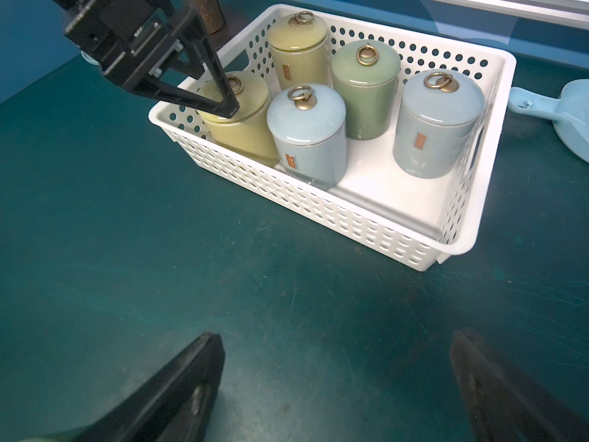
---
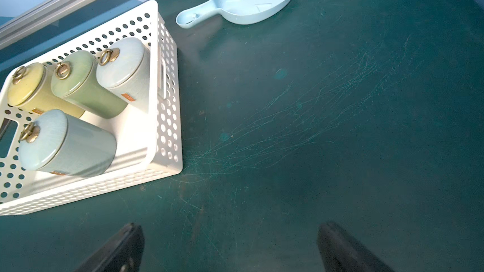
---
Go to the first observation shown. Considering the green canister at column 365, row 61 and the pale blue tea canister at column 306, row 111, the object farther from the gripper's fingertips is the green canister.
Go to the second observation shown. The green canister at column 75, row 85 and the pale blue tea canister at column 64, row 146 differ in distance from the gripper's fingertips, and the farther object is the green canister.
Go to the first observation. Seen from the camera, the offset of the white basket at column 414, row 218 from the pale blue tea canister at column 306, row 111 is 122 millimeters to the right, 100 millimeters down and 45 millimeters forward.
